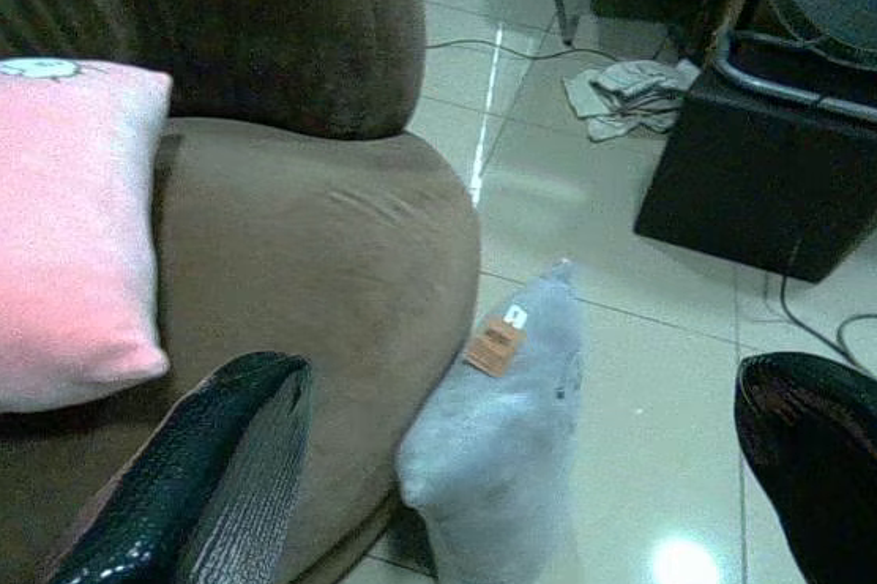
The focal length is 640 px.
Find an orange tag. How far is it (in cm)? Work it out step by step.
Location: (492, 349)
Edge pixels: (480, 370), (505, 322)
Apparent span = sqrt((505 - 480)**2 + (370 - 322)**2) = 54 px
Physical span ~ 4.7 cm
Depth = focal length * physical span / apparent span = 640 * 4.7 / 54 = 55.7 cm
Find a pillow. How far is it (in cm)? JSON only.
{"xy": [63, 130], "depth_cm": 47.8}
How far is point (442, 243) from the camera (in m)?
0.639
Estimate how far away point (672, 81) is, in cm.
146.2
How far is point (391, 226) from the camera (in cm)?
62.2
